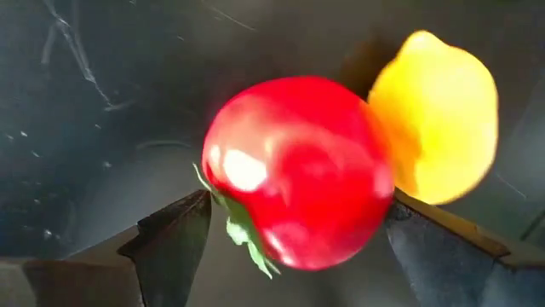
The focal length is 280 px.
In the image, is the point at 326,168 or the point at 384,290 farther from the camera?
the point at 384,290

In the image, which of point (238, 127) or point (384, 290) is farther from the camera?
point (384, 290)

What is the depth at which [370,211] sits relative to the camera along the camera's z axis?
8.9 centimetres

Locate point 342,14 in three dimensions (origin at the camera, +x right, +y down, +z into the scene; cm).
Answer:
(3.2, -6.6, 12.7)

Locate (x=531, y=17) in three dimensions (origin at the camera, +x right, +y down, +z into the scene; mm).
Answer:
(141, -76, 150)

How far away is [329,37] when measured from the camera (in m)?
0.130

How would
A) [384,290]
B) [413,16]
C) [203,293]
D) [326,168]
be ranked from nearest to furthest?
[326,168] → [413,16] → [203,293] → [384,290]

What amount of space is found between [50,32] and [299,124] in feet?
0.340

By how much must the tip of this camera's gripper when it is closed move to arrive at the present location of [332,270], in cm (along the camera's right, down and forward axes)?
(3.0, 6.1, 8.1)

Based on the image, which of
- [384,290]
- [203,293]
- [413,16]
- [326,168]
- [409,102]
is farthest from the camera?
[384,290]

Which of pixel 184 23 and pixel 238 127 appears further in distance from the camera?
pixel 184 23

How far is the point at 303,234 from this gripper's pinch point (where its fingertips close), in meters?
0.022

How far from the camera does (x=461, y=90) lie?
0.107 m

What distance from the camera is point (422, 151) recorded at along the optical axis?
11.4 centimetres

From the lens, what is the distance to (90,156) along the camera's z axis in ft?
0.415

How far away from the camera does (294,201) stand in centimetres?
8.7

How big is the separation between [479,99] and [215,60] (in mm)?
111

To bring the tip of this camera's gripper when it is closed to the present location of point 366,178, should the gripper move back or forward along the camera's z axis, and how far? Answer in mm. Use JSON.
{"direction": "back", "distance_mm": 23}

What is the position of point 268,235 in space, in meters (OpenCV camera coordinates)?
(-0.002, 0.027, 0.093)

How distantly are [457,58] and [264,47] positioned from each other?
8.0 cm

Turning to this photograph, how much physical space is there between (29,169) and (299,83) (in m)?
0.126

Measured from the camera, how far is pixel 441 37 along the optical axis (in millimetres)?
143

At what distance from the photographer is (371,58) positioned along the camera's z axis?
139 millimetres

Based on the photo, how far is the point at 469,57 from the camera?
10.9cm

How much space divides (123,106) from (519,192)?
0.885ft

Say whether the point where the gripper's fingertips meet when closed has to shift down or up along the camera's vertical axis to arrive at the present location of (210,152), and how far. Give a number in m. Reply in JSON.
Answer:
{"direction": "up", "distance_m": 0.020}
